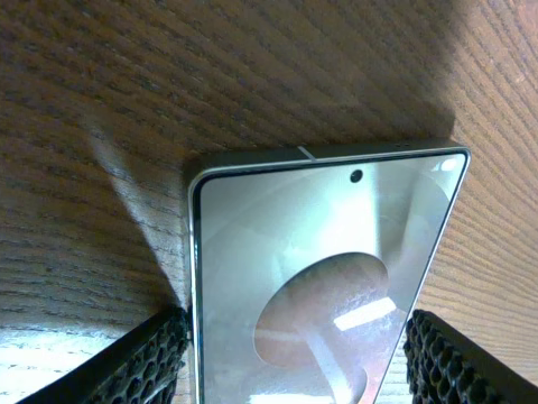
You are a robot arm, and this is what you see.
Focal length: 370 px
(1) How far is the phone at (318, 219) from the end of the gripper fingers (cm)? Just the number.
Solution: 3.1
